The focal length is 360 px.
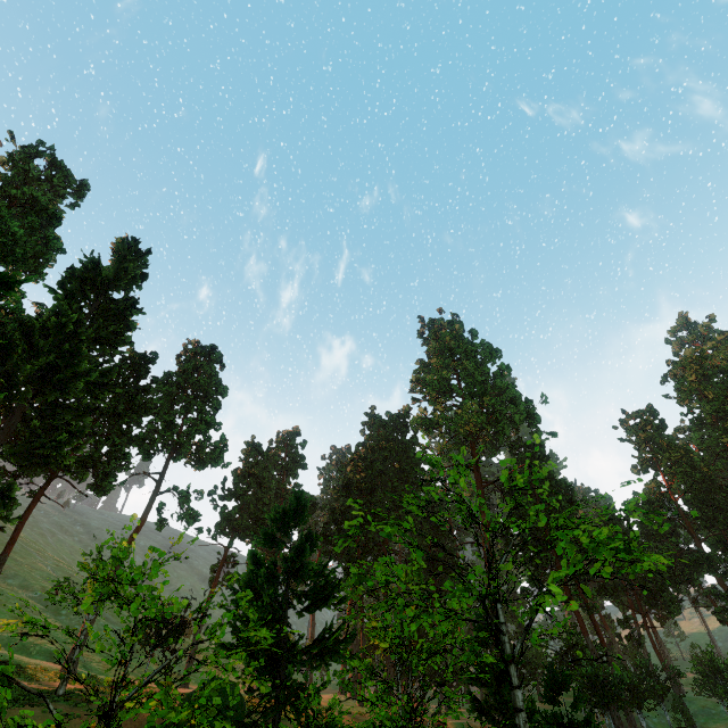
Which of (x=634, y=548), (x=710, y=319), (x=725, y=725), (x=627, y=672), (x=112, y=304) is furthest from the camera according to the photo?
(x=710, y=319)

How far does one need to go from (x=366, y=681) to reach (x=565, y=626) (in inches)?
1582

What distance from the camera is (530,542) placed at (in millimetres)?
46062

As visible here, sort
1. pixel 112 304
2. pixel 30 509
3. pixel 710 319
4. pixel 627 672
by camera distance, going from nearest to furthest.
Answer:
pixel 30 509 → pixel 112 304 → pixel 627 672 → pixel 710 319

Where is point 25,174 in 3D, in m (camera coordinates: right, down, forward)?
(-31.17, -17.45, 33.53)

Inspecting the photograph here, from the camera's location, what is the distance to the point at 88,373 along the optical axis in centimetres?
2686

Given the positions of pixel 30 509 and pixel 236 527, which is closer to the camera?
pixel 30 509

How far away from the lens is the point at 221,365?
147 ft

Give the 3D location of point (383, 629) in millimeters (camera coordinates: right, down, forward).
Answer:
(775, 10341, 14172)

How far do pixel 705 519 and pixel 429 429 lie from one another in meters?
36.2

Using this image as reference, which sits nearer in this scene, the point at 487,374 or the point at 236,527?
the point at 236,527

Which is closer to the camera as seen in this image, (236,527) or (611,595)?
(236,527)

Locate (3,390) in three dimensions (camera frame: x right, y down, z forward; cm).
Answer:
(-2313, 172, 2339)

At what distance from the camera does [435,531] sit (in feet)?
171

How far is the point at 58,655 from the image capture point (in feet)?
22.7

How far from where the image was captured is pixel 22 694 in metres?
18.0

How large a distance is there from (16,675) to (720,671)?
63.8 meters

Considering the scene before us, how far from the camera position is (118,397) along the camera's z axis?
30.7m

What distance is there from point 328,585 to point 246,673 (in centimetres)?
1274

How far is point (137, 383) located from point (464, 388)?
39478 mm

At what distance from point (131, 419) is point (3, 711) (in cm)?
2786

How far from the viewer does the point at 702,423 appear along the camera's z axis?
54531 mm

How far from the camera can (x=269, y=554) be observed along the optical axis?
48.9 meters
